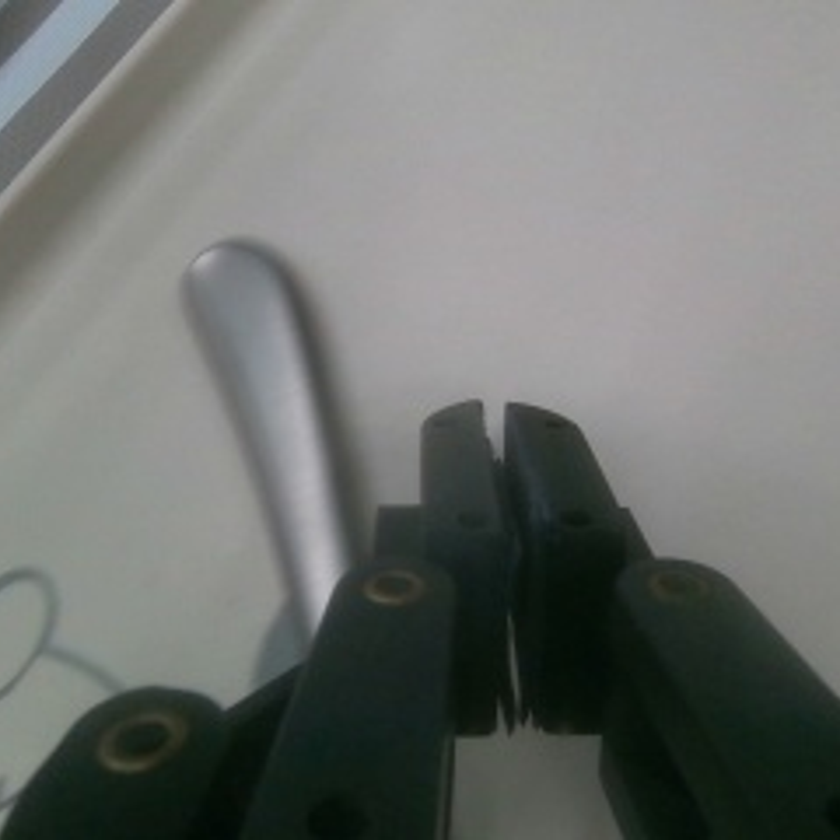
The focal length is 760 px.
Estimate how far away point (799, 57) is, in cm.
13.7
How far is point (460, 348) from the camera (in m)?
0.125
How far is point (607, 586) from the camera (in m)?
0.072
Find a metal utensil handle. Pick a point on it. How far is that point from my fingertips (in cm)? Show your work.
Where the fingertips would meet: at (485, 470), depth ≈ 11.4 cm
Metal utensil handle: at (271, 411), depth ≈ 12.3 cm
Forward = object depth - fingertip depth = 12.3 - 11.4 = 0.9 cm
Right of the fingertips ≈ -3.4 cm
Down from the fingertips ≈ -0.9 cm
Distance = sqrt(forward^2 + right^2 + down^2) = sqrt(0.9^2 + (-3.4)^2 + (-0.9)^2) = 3.6 cm
